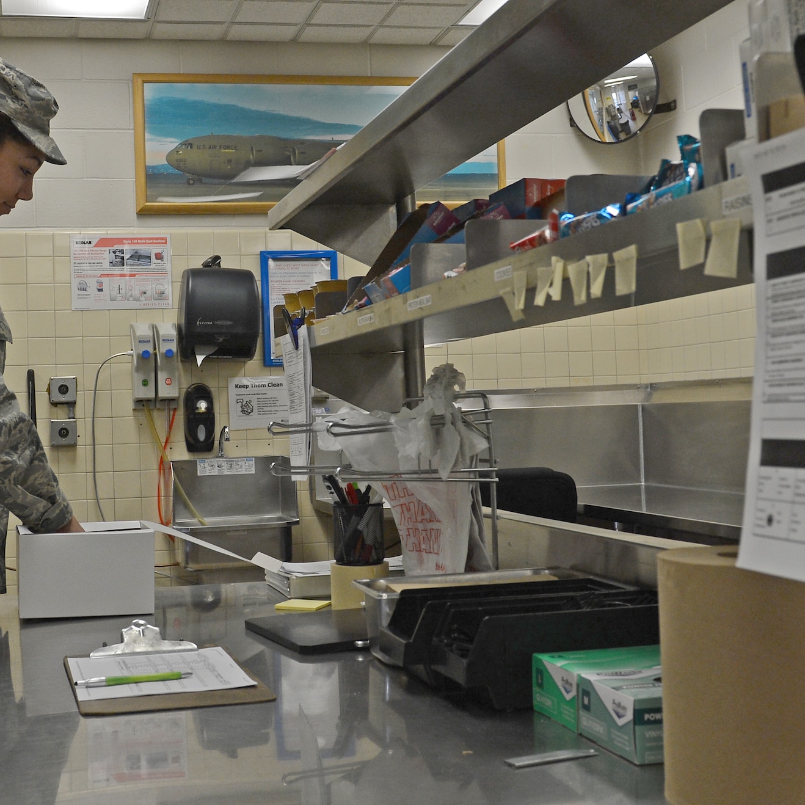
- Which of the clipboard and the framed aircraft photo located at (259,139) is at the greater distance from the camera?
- the framed aircraft photo
